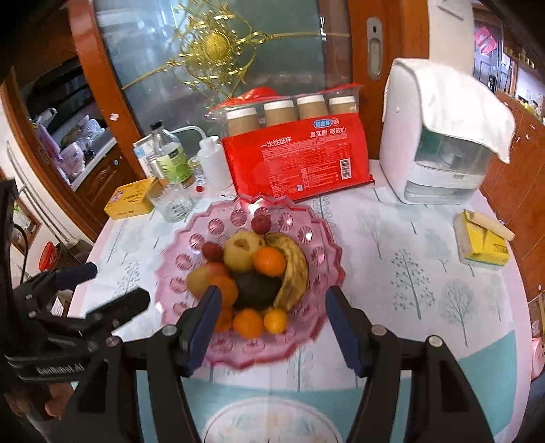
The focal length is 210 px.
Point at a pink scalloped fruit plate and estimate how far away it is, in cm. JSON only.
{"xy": [317, 232], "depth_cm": 30.8}
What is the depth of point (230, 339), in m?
0.249
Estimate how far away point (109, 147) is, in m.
1.082
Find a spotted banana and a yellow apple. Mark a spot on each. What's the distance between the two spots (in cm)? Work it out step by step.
Spotted banana: at (293, 269), depth ≈ 28.0 cm
Yellow apple: at (243, 250), depth ≈ 30.4 cm
Offset across the image ≈ 7.6 cm
Depth offset = 30.4 - 28.0 = 2.4 cm
Total distance = √(offset across the image² + depth offset²) = √(7.6² + 2.4²) = 8.0 cm
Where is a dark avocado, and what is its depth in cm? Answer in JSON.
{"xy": [255, 286], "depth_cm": 27.7}
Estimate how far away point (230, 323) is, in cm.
25.3
